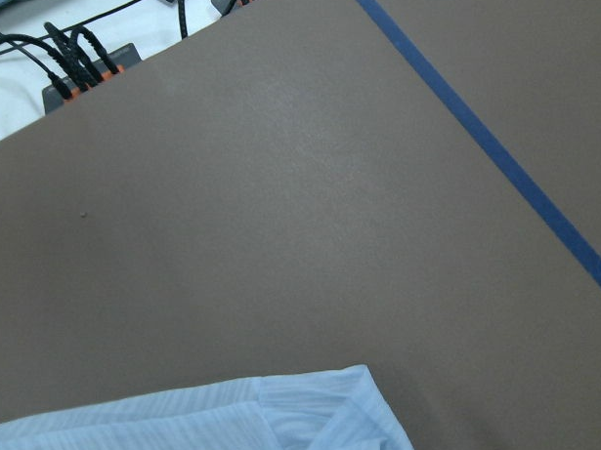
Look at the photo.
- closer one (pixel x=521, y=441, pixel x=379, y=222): pixel x=521, y=441
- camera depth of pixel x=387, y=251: 23.3 centimeters
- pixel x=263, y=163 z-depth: 25.9 centimeters
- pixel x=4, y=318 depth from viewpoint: 24.2 centimeters
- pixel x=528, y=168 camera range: 24.1 centimeters
